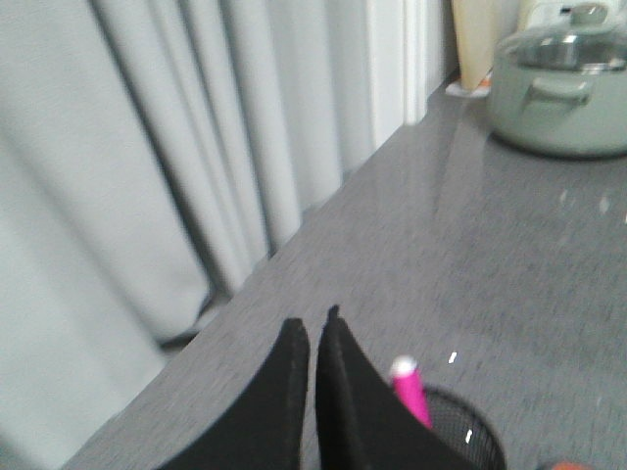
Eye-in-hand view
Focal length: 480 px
[request] From the camera, how far is the spot at x=56, y=392?
[reply] Around 14.2in
[request] Roughly how far is the spot at x=110, y=343 from the spot at x=56, y=392 in the actual scene?
[reply] Around 1.9in
[request] For the spot at x=269, y=302 and the spot at x=194, y=116, whose distance to the camera is larger?
[reply] The spot at x=269, y=302
